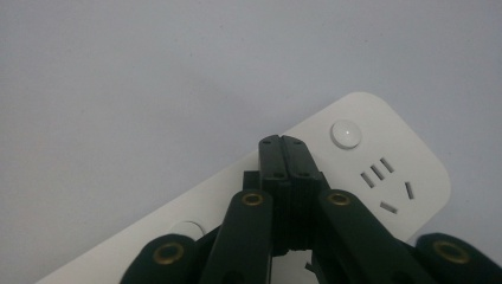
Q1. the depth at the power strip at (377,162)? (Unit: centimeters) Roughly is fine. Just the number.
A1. 11

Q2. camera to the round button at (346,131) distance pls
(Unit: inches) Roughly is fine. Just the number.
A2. 5

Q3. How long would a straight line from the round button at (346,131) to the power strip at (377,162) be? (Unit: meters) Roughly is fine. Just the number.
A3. 0.02

